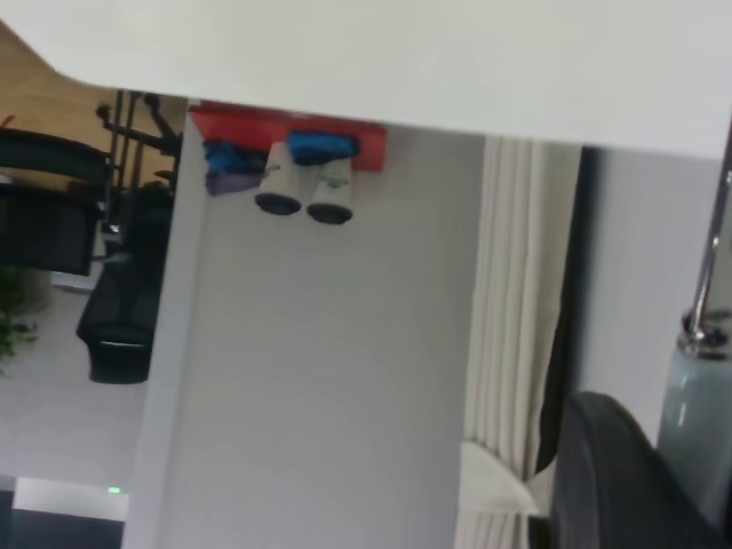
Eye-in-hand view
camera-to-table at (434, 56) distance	0.46 m
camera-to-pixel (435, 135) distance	1.66 m
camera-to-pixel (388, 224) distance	1.65 m
